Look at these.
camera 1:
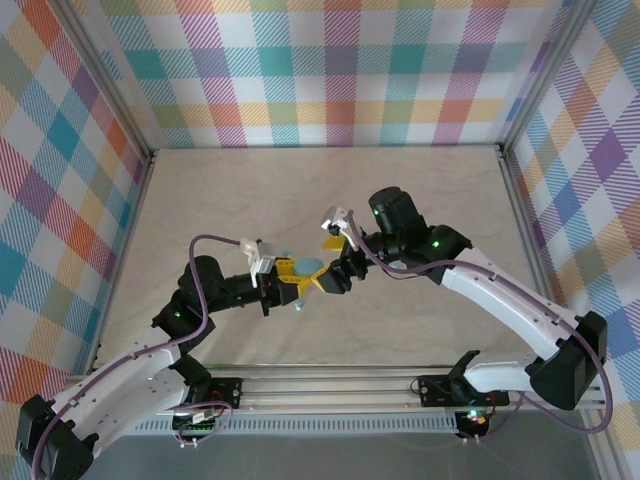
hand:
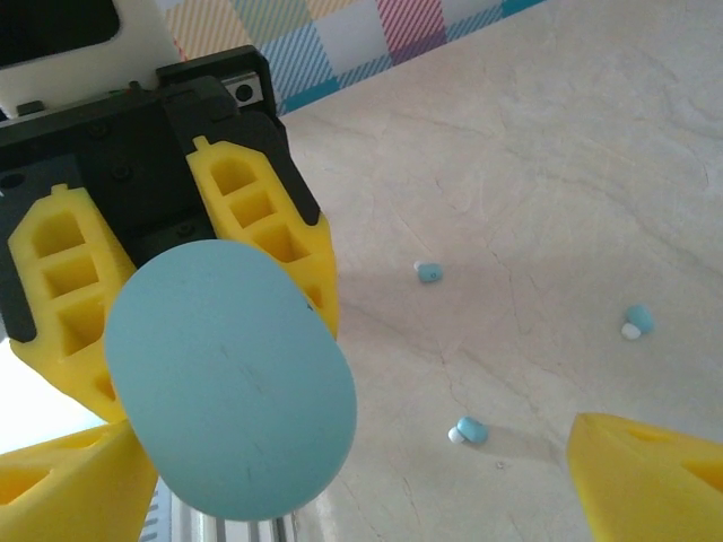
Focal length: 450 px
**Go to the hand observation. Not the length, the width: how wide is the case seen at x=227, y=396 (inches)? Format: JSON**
{"estimate_in": 1.5}

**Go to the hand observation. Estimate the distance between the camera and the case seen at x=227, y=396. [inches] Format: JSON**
{"estimate_in": 3.2}

